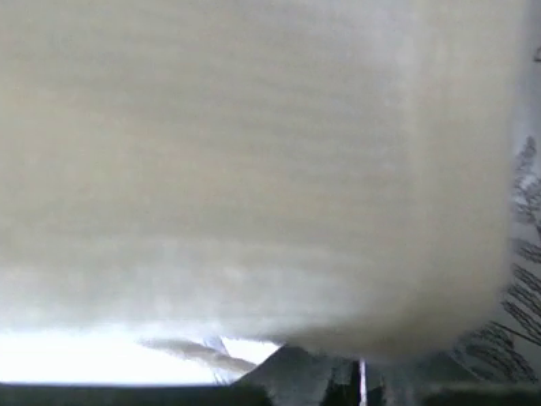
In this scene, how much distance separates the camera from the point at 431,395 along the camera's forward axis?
3.2 centimetres

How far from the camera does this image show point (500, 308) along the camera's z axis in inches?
3.96

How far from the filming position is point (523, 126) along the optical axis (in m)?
0.085

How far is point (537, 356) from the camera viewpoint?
0.307 feet

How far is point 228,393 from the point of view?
34mm
